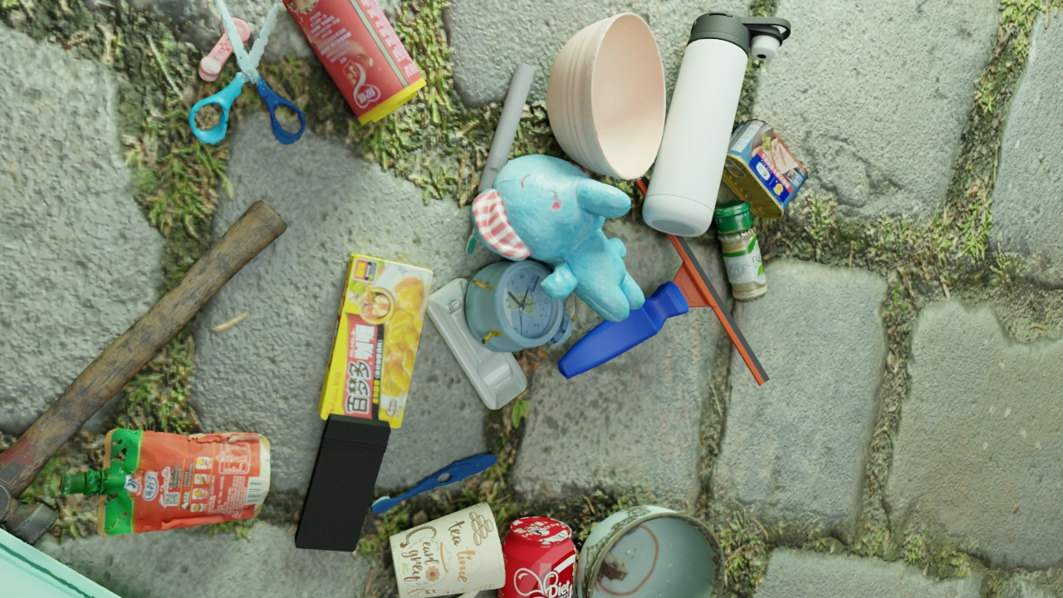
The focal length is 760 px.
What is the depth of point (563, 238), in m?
0.631
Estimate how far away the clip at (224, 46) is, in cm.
62.1
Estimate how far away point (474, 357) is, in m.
0.730
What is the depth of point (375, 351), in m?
0.689
